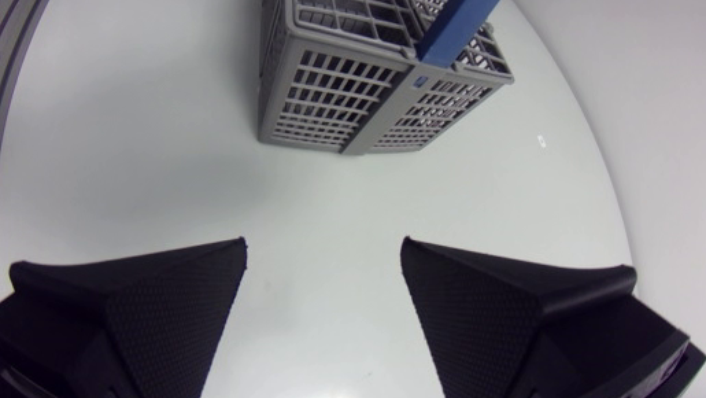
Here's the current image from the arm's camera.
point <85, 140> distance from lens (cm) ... 16
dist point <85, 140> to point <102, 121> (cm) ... 2
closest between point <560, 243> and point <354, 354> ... point <354, 354>
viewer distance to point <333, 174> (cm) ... 24
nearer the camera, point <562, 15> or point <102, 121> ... point <102, 121>
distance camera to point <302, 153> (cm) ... 23
